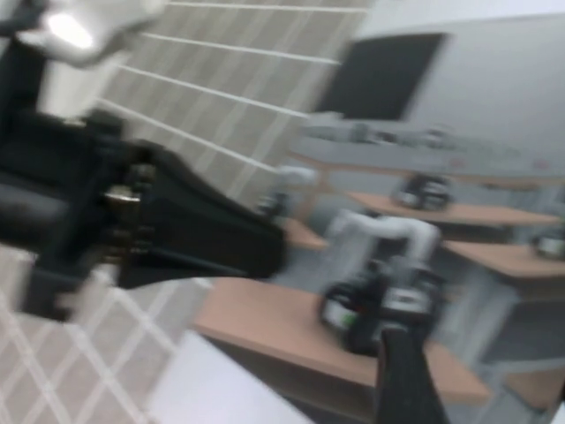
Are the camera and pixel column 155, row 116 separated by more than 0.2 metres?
yes
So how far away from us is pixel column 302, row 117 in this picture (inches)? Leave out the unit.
13
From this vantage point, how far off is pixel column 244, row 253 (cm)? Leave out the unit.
21
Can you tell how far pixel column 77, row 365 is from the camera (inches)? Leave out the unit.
14
